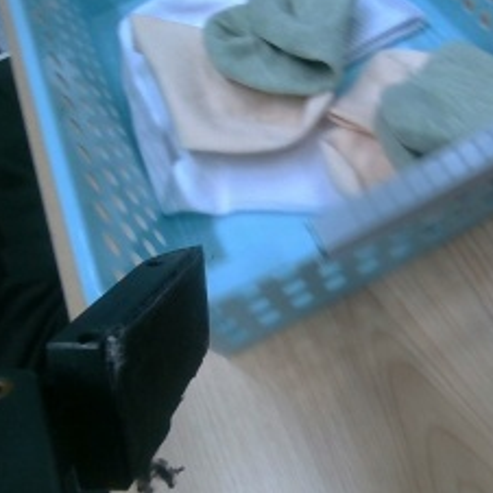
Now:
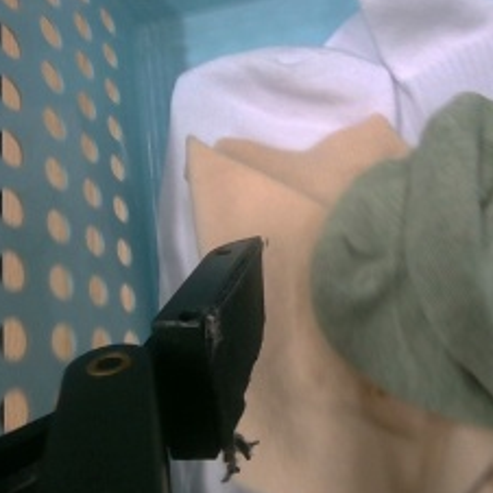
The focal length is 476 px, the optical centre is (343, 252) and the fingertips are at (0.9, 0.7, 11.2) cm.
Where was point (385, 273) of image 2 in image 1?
[246, 40]
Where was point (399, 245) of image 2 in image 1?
[251, 29]
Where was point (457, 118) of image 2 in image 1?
out of view
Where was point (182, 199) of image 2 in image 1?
[135, 66]
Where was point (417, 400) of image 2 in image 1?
[281, 91]
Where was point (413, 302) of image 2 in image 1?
[264, 46]
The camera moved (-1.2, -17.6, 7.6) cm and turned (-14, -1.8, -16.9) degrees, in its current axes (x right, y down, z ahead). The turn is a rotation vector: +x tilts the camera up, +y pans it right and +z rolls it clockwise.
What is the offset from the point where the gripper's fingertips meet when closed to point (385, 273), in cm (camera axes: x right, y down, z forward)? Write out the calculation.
Match in image 1: (246, 40)
Lens distortion: small
With the camera's turn undone = (246, 40) rotated by (14, 1.8, 16.9) degrees = (342, -139)
Shift in y = -139 - 273 = -412 px
Pixels from centre = -139 - 252 = -391 px
Depth = (focal length * move down - pixels from centre * move ahead) / shift = (476 * (-17.6) - (-391) * 7.6) / (-412) = (-8377.6 - (-2971.6)) / (-412) = -5406 / (-412) = 13.1 cm
Right of the camera = (x - centre x) * depth / focal length = (385 - 343) * 13.1 / 476 = 1.2 cm
Down from the camera = (y - centre y) * depth / focal length = (273 - 252) * 13.1 / 476 = 0.6 cm
From the fingertips = (right, down, depth) - fingertips = (1.2, 0.6, 13.1) - (0.9, 0.7, 11.2) = (0.3, -0.1, 1.9) cm
Between the fingers? no
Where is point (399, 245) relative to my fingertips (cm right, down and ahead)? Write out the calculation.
Match in image 1: (251, 29)
Lens distortion: small
With the camera's turn undone = (251, 29) rotated by (14, 1.8, 16.9) degrees = (351, -151)
Shift in y = -151 - 245 = -396 px
Pixels from centre = -151 - 252 = -403 px
Depth = (focal length * move down - pixels from centre * move ahead) / shift = (476 * (-17.6) - (-403) * 7.6) / (-396) = (-8377.6 - (-3062.8)) / (-396) = -5314.8 / (-396) = 13.4 cm
Right of the camera = (x - centre x) * depth / focal length = (399 - 343) * 13.4 / 476 = 1.6 cm
Down from the camera = (y - centre y) * depth / focal length = (245 - 252) * 13.4 / 476 = -0.2 cm
From the fingertips = (right, down, depth) - fingertips = (1.6, -0.2, 13.4) - (0.9, 0.7, 11.2) = (0.7, -0.9, 2.2) cm
Between the fingers? no
